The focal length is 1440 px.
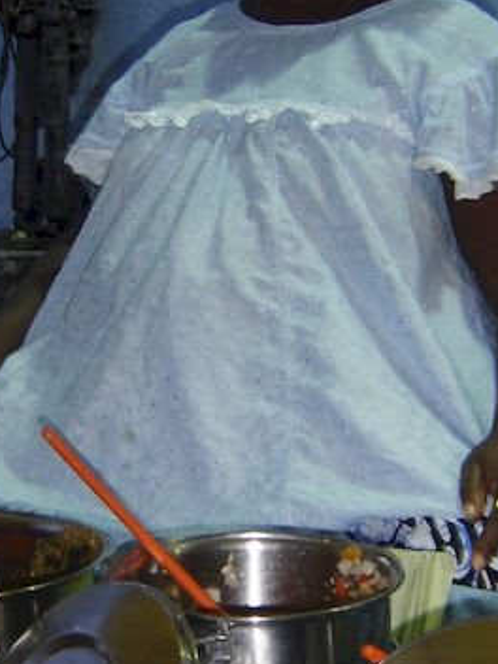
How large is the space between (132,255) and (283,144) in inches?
12.7

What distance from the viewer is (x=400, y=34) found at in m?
2.34

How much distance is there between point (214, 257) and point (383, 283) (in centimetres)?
28

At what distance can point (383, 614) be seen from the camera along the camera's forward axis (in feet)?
5.05

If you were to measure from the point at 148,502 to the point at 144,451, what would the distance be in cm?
9

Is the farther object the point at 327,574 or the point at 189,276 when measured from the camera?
the point at 189,276

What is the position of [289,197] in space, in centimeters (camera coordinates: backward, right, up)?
(-231, 6, 21)

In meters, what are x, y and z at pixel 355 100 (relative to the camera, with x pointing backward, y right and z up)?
(-2.32, 0.17, 0.37)

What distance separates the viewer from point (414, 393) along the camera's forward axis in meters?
2.24

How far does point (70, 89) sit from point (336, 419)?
2290mm

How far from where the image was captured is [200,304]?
2325 mm

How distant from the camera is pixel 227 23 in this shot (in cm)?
258

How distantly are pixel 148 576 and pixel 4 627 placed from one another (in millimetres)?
179

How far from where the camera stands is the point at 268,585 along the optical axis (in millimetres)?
1749

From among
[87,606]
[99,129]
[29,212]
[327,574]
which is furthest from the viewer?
[29,212]

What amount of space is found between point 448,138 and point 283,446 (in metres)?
0.53

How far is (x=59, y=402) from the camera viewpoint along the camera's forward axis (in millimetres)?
2449

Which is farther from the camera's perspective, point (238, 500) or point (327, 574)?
point (238, 500)

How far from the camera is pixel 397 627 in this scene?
1.79 meters

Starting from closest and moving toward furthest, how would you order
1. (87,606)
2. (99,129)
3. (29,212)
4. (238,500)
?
(87,606) < (238,500) < (99,129) < (29,212)

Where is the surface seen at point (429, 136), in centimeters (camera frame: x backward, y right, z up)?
(-225, 28, 30)

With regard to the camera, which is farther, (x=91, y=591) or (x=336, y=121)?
(x=336, y=121)

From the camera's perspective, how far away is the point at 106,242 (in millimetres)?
2516
